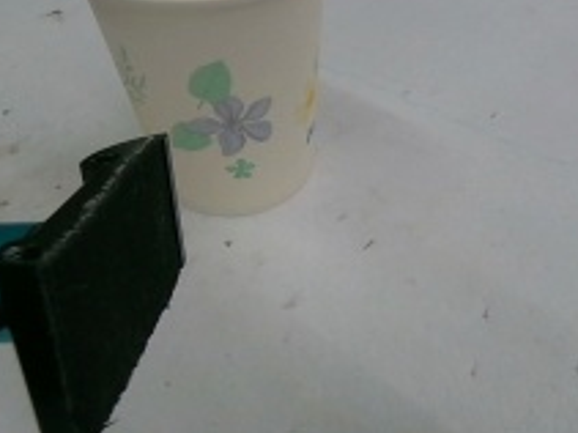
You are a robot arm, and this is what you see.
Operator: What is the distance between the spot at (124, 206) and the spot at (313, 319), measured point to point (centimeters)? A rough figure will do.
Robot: 9 cm.
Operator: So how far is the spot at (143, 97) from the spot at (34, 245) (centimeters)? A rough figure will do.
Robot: 11 cm.
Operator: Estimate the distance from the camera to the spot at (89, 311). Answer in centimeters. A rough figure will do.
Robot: 8 cm.
